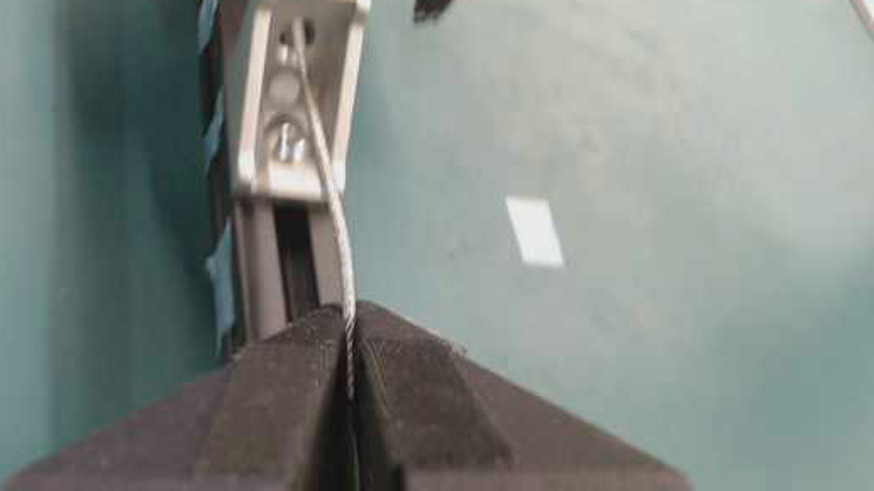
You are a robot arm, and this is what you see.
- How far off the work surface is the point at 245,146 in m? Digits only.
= 0.041
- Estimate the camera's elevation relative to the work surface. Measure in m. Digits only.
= 0.179
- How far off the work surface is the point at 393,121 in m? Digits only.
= 0.000
